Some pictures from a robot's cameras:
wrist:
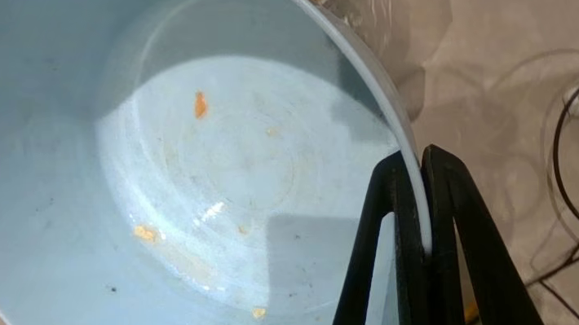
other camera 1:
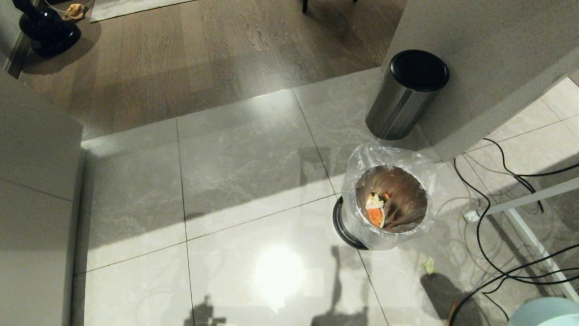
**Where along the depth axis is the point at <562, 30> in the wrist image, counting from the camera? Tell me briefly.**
Close to 27.6 inches.

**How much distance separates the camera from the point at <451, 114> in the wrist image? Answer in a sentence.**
The depth is 27.0 inches.

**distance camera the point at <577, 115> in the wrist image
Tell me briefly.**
About 26.4 inches.

